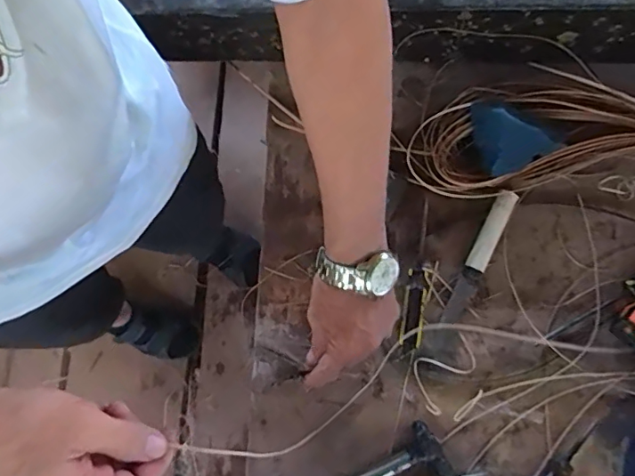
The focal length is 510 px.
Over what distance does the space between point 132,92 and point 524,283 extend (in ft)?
1.468

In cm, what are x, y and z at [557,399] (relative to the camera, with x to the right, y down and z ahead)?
(25.9, 17.5, 55.6)

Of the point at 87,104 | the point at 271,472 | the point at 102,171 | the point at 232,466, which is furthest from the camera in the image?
the point at 232,466

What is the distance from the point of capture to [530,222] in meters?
0.587

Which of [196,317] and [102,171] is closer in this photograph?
[102,171]

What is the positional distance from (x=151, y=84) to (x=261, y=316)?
0.273m

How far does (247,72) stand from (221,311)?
726 mm

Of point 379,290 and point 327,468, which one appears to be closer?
point 379,290

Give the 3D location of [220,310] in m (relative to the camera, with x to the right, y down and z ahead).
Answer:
(-0.237, 0.175, 1.227)

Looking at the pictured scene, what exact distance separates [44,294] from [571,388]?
572 mm

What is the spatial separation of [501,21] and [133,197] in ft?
1.347

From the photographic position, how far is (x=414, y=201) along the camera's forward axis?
597mm

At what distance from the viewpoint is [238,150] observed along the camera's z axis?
4.262 feet

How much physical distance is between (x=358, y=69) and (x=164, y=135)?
8.85 inches

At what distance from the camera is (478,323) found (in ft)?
1.870

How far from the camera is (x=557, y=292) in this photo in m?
0.570

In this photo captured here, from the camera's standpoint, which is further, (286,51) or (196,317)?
(196,317)

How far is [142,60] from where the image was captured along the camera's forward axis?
449mm

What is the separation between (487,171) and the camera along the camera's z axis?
551 mm

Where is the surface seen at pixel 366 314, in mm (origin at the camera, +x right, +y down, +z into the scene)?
(44, 70, 465)

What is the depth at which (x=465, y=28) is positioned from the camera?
535mm

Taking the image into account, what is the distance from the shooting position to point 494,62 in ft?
1.953

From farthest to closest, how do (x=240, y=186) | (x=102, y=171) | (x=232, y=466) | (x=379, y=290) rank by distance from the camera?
(x=240, y=186), (x=232, y=466), (x=379, y=290), (x=102, y=171)
